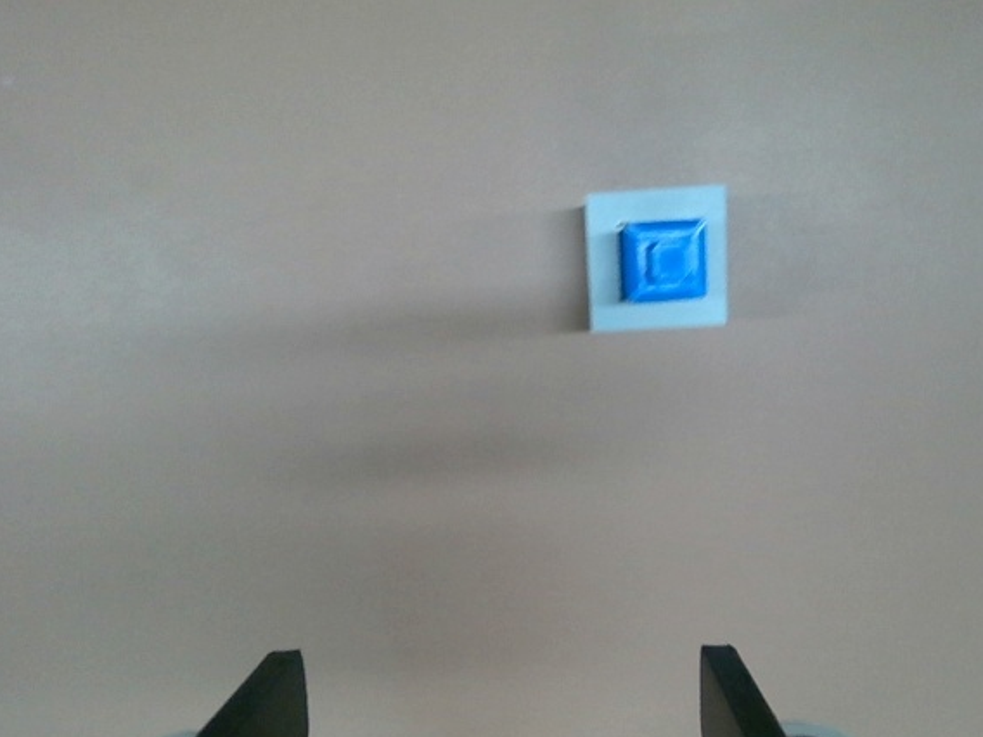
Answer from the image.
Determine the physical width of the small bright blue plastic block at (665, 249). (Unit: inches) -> 2.1 inches
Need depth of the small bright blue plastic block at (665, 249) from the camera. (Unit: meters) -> 0.423 meters
